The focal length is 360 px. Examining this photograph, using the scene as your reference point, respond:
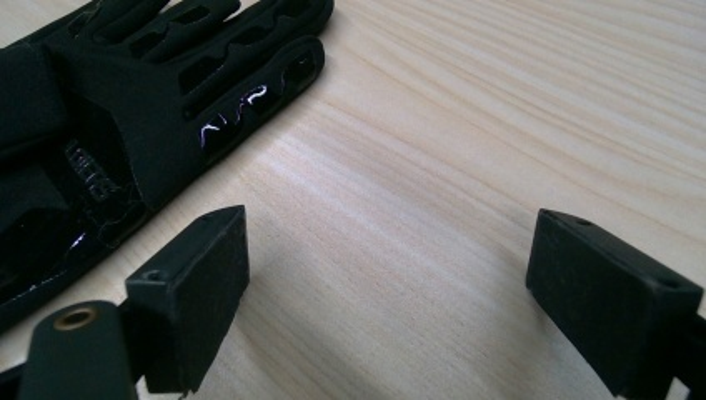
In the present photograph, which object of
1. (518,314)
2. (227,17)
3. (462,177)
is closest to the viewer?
(518,314)

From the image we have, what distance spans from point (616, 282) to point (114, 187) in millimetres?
127

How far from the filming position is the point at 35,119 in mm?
105

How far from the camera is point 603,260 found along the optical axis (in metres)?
0.07

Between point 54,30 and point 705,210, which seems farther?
point 54,30

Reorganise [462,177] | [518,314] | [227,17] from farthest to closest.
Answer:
[227,17] → [462,177] → [518,314]

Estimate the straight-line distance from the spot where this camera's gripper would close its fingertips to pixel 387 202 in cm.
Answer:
0.7

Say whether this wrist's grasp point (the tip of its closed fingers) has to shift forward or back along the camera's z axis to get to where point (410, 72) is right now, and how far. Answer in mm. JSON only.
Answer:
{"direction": "forward", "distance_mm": 31}

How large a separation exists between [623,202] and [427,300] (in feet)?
0.23

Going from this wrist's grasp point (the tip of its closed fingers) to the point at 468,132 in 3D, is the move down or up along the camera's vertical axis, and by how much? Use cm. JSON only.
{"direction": "up", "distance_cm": 3.0}

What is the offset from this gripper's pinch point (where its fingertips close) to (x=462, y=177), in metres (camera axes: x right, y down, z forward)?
(0.027, -0.014, 0.007)

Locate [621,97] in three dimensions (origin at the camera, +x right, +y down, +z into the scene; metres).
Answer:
(0.101, -0.038, 0.135)

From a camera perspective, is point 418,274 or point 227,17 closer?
point 418,274

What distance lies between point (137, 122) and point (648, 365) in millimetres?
139

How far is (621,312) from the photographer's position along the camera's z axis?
0.210 feet

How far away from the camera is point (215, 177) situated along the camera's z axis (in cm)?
12.0

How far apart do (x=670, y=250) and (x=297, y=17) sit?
14.8 cm

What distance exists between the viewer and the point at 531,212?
4.43 inches

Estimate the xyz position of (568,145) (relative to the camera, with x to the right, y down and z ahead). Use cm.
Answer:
(7.5, -1.9, 12.5)

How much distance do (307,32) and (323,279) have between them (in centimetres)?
9.8

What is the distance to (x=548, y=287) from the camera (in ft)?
0.27

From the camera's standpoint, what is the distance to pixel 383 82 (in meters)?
0.14

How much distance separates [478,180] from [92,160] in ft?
0.40

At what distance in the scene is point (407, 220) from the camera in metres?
0.11

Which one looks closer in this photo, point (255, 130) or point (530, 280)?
point (530, 280)

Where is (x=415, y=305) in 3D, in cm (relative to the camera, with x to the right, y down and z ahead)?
(1.7, 2.9, 9.9)

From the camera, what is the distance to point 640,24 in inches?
6.10
